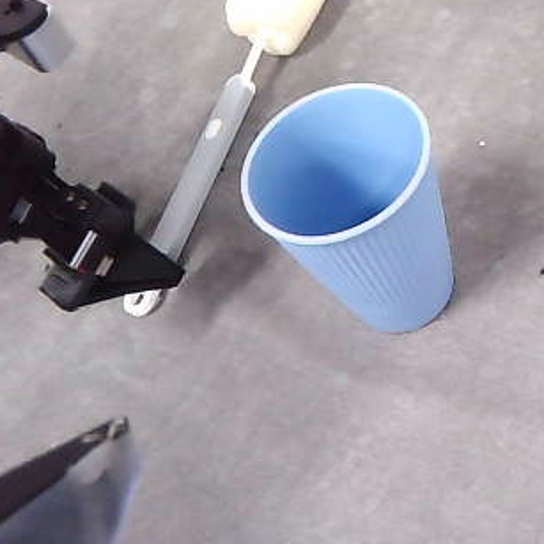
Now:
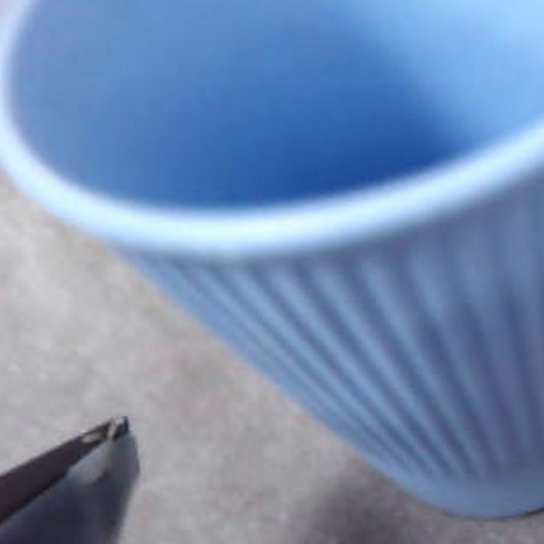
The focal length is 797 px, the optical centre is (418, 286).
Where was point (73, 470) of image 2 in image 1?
on the gripper
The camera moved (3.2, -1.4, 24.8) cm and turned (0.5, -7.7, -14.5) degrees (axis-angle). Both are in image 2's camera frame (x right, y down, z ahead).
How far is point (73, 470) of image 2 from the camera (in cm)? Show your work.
Same point in image 1: it moves with the camera, so can't triangulate
Depth by eye ≈ 10.8 cm
